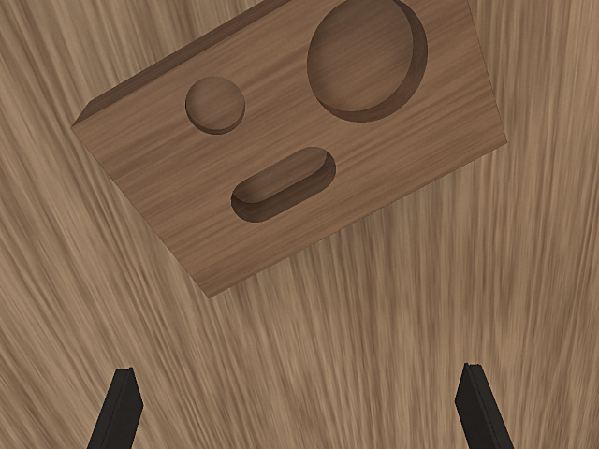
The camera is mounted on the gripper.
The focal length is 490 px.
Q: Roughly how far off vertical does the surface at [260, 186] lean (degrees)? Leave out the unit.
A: 90
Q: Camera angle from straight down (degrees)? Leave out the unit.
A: 31
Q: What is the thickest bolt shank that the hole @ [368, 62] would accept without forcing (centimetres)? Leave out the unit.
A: 4
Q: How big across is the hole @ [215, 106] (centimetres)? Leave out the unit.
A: 2
